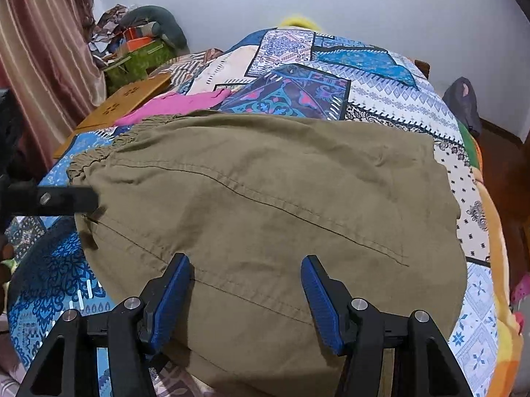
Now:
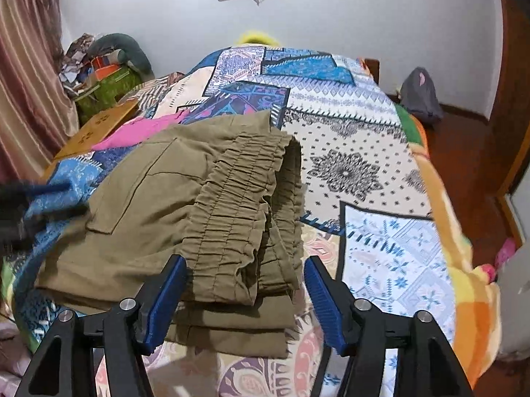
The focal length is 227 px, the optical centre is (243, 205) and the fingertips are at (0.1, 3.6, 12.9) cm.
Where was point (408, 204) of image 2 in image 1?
[470, 244]
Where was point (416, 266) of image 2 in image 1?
[473, 320]
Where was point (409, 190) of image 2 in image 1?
[472, 226]
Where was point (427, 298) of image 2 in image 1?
[476, 357]
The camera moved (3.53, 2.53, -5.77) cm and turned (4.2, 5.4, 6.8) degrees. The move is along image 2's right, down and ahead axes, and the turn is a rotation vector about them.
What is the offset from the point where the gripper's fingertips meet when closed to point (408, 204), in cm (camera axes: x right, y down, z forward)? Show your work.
Match in image 1: (470, 244)
Lens distortion: too large to triangulate
Depth by eye ~ 22.7 cm
Right of the camera ~ 20.4 cm
Down from the camera ~ -0.1 cm
Offset = (right, down, depth) - fingertips = (20.4, -0.1, 22.7) - (0.1, 3.6, 12.9) = (20.3, -3.7, 9.8) cm
Is that point where the fingertips would close? no
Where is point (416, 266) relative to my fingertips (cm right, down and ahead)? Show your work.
Match in image 1: (473, 320)
Lens distortion: too large to triangulate
Depth by eye ~ 16.7 cm
Right of the camera ~ 16.8 cm
Down from the camera ~ 6.0 cm
Offset = (right, down, depth) - fingertips = (16.8, 6.0, 16.7) - (0.1, 3.6, 12.9) = (16.7, 2.4, 3.8) cm
Is that point where the fingertips would close? no
